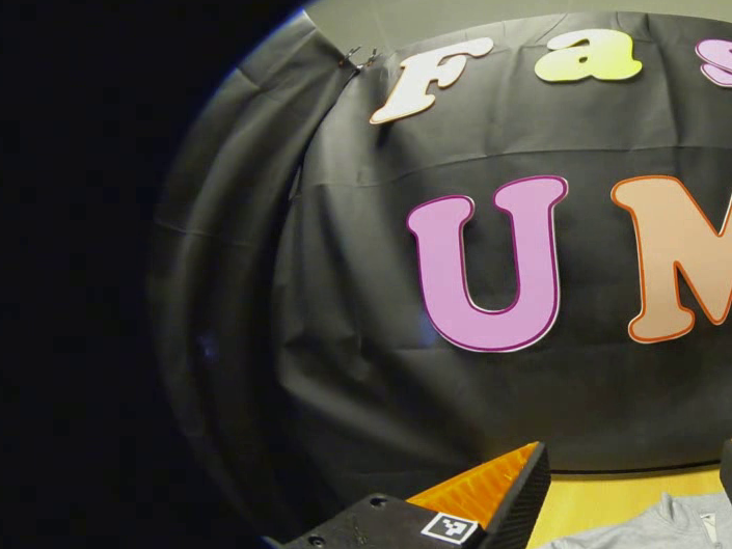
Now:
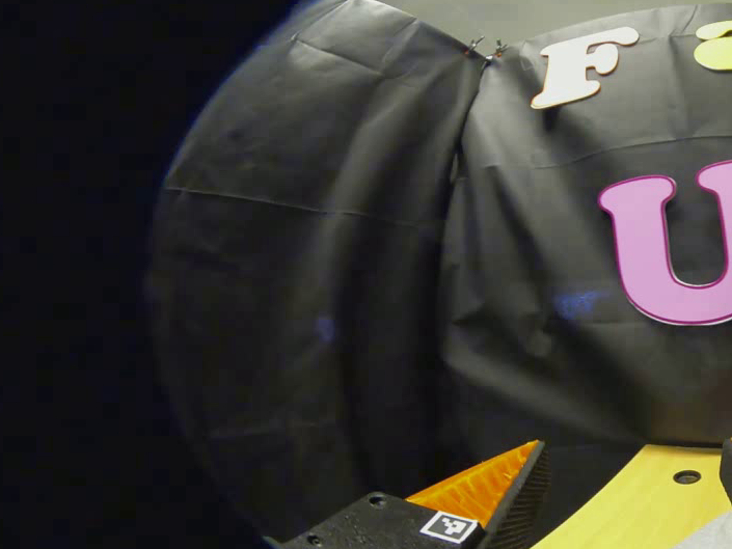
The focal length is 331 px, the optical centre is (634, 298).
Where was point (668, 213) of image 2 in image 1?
[466, 234]
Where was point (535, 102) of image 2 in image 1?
[374, 117]
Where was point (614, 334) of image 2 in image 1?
[423, 360]
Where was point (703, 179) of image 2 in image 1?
[499, 198]
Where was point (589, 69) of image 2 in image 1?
[432, 82]
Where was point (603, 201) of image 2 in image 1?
[410, 222]
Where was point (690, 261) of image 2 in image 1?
[486, 285]
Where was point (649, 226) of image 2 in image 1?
[448, 249]
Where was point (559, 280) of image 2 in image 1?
[371, 304]
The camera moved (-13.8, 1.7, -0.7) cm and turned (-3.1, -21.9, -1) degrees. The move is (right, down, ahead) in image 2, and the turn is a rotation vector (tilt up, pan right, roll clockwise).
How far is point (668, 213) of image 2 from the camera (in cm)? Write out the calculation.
Match in image 1: (466, 234)
Lens distortion: too large to triangulate
Estimated depth ≈ 58.7 cm
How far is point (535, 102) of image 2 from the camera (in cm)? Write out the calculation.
Match in image 1: (374, 117)
Lens distortion: too large to triangulate
Estimated depth ≈ 66.3 cm
